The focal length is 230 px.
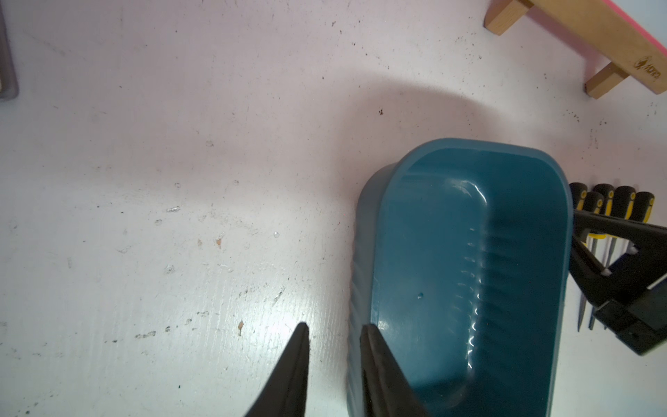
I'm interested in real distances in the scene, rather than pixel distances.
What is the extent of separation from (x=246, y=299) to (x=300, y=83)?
6.15 inches

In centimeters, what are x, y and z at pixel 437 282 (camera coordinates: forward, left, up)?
(22.2, -9.9, -6.9)

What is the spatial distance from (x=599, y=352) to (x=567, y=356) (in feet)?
0.216

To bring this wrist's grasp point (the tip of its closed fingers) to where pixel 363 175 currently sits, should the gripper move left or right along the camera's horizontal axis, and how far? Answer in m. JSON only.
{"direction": "right", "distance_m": 0.024}

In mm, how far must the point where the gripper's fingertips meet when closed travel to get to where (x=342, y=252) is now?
100

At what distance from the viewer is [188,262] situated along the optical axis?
0.531ft

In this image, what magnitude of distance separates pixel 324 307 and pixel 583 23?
0.299 m

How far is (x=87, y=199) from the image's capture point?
143 millimetres

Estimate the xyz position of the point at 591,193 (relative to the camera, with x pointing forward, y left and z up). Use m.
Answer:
(0.258, -0.286, 0.012)

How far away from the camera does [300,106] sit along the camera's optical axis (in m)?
0.174

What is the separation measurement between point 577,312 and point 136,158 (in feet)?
1.564

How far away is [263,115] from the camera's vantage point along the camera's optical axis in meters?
0.168

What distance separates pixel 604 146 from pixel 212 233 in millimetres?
434

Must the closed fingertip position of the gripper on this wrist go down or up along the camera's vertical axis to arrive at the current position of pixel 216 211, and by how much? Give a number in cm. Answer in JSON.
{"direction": "up", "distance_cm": 4.6}

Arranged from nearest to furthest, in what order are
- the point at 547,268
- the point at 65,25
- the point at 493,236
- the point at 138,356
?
the point at 65,25, the point at 138,356, the point at 547,268, the point at 493,236

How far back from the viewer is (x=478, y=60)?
216 millimetres

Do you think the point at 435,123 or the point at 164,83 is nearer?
the point at 164,83

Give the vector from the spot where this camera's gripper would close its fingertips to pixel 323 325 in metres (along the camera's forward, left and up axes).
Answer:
(0.099, 0.009, -0.043)

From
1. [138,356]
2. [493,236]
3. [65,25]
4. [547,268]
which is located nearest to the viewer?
[65,25]

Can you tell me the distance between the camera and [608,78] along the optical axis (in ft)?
0.792

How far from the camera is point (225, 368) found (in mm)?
175

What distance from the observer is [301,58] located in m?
0.172

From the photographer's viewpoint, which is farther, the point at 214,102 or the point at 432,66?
the point at 432,66

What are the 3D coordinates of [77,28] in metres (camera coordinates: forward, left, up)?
(0.136, 0.150, 0.097)

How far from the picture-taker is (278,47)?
0.549 ft

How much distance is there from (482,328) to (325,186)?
0.683 ft

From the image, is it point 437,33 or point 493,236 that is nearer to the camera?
point 437,33
